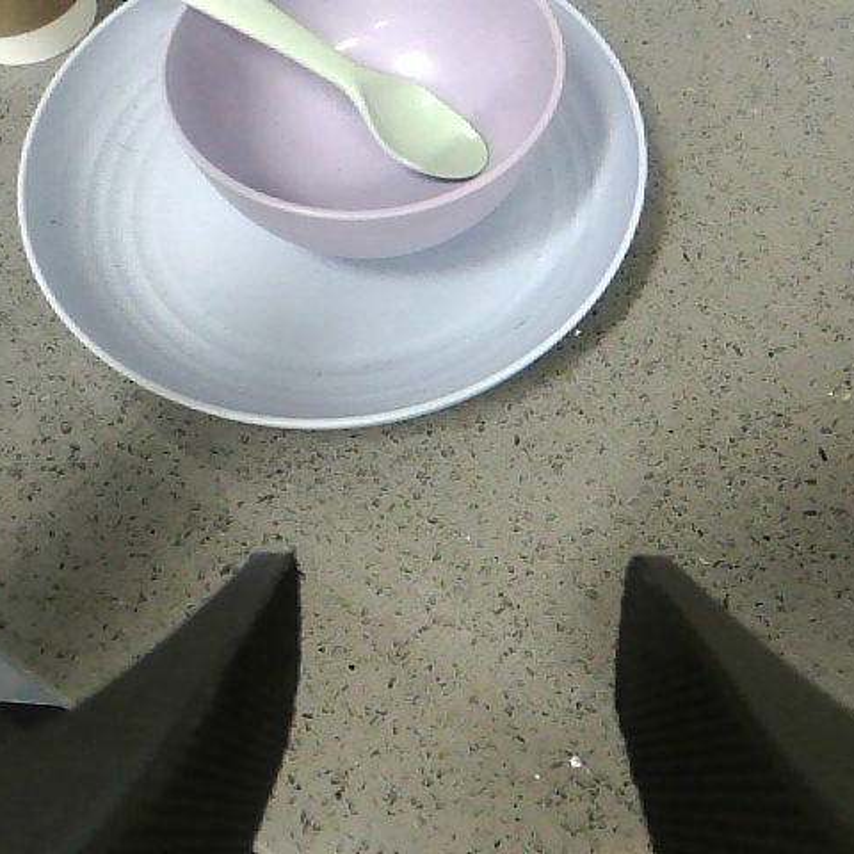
Pushing the cup near (6, 31) from its right side in the image, would it travel toward the middle or the edge of the photo? Format: JSON -> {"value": "the edge"}
Hit the cup near (6, 31) from its right side, as seen in the image: would it move toward the picture's middle? Format: JSON -> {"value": "no"}
If you had to point to where the bowl near (274, 137) isn't, would you point right or left of centre? Format: JSON -> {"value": "right"}
